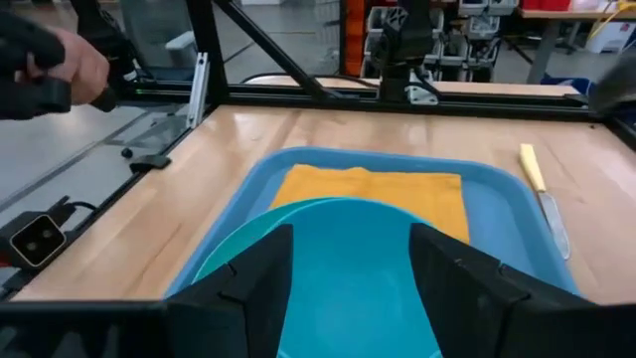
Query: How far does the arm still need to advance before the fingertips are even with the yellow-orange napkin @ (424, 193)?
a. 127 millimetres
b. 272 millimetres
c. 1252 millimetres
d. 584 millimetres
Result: b. 272 millimetres
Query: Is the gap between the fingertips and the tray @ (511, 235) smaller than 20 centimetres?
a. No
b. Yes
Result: a. No
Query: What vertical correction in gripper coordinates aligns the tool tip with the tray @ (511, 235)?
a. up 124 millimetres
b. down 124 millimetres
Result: b. down 124 millimetres
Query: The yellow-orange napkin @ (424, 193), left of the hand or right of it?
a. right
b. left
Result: a. right
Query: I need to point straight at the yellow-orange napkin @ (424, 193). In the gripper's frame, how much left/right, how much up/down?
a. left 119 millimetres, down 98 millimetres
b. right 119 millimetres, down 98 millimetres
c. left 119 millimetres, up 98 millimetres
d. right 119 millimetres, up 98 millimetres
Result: b. right 119 millimetres, down 98 millimetres
